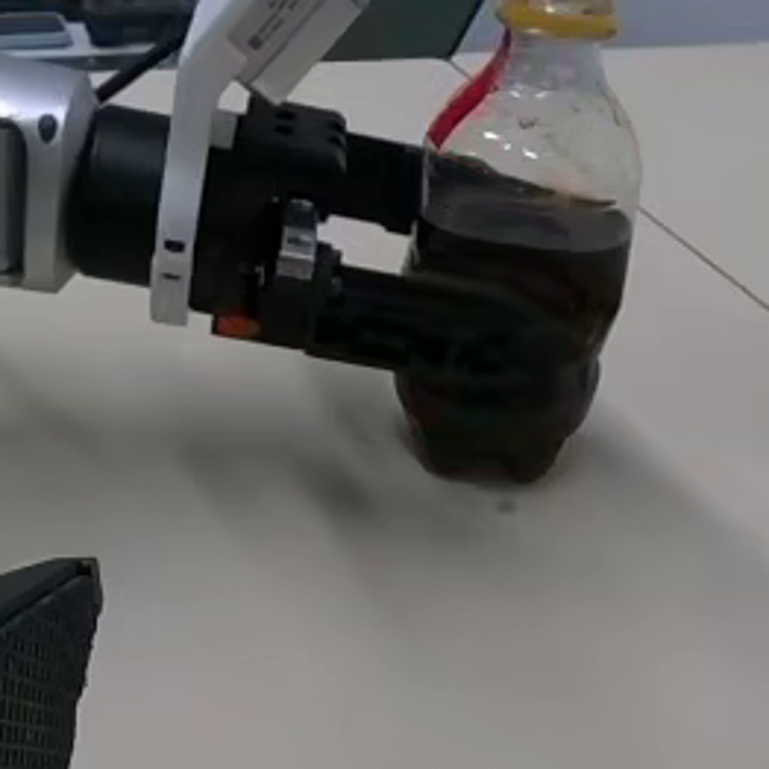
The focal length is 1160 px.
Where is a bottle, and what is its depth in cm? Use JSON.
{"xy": [535, 162], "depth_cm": 31.8}
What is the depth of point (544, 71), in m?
0.32
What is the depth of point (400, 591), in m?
0.33
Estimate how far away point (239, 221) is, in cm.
31.9
